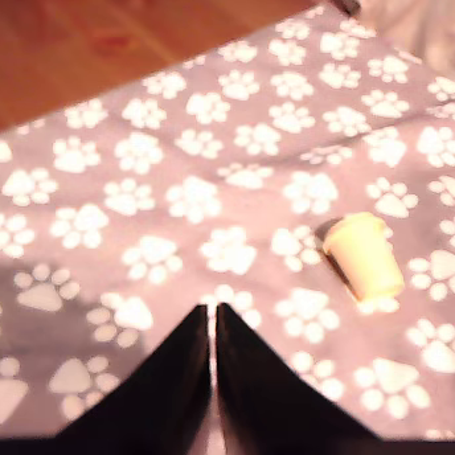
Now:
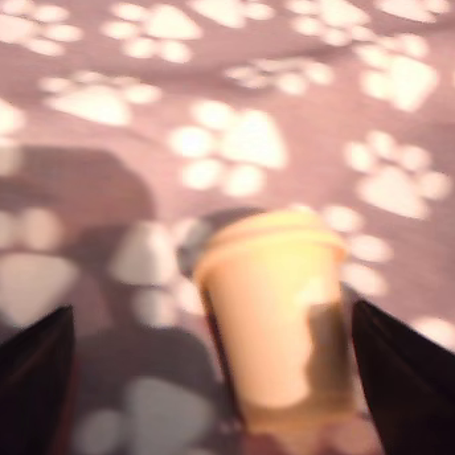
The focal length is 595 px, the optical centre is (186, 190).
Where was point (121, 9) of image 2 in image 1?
[239, 130]
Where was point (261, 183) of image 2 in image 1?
[328, 207]
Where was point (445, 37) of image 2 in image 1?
[407, 126]
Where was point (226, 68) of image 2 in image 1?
[301, 154]
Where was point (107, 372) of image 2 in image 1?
[281, 287]
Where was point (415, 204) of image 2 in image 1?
[402, 210]
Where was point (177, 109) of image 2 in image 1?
[283, 177]
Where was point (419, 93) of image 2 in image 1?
[398, 156]
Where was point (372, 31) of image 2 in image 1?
[369, 126]
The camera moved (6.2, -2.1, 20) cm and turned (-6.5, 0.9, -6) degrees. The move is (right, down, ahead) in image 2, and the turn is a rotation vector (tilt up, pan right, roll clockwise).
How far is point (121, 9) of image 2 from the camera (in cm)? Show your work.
In image 1: (239, 130)
Lens distortion: small
Without the rotation = (239, 130) rotated by (6.5, -0.9, 6) degrees = (240, 67)
Disparity in x = 240 - 121 = 119 px
Pixels from centre = 240 - 186 = 54 px
Depth = (focal length * move right - pixels from centre * move ahead) / disparity = (595 * 6.2 - 54 * 20) / 119 = (3689 - 1080) / 119 = 2609 / 119 = 21.9 cm
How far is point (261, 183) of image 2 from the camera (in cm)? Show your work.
In image 1: (328, 207)
Lens distortion: small
Without the rotation = (328, 207) rotated by (6.5, -0.9, 6) degrees = (319, 154)
Disparity in x = 319 - 261 = 58 px
Pixels from centre = 319 - 186 = 133 px
Depth = (focal length * move right - pixels from centre * move ahead) / disparity = (595 * 6.2 - 133 * 20) / 58 = (3689 - 2660) / 58 = 1029 / 58 = 17.7 cm
